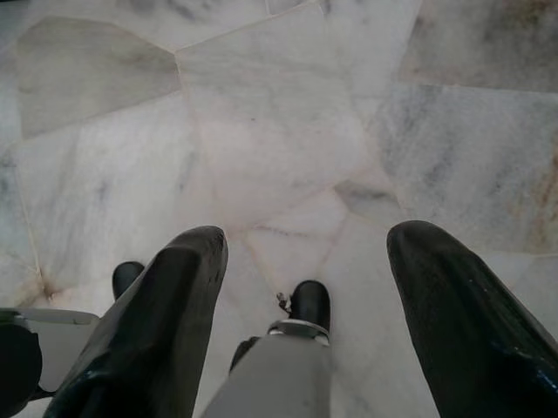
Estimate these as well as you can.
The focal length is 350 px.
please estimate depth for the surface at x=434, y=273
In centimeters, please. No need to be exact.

The range from the camera to the surface at x=434, y=273 is 7 cm.

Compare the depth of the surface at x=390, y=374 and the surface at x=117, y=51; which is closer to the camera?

The nearer to the camera, of the surface at x=390, y=374 and the surface at x=117, y=51, is the surface at x=390, y=374.

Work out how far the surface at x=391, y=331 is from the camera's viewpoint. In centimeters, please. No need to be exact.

In camera coordinates, the surface at x=391, y=331 has a depth of 63 cm.

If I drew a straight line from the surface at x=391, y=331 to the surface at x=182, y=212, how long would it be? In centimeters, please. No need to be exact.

Measured in 3D, the distance from the surface at x=391, y=331 to the surface at x=182, y=212 is 44 cm.

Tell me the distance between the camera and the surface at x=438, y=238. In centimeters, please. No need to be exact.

The estimated depth of the surface at x=438, y=238 from the camera is 8 cm.

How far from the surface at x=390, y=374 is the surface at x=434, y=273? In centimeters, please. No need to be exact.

In the real scene, the surface at x=434, y=273 and the surface at x=390, y=374 are separated by 63 cm, point to point.

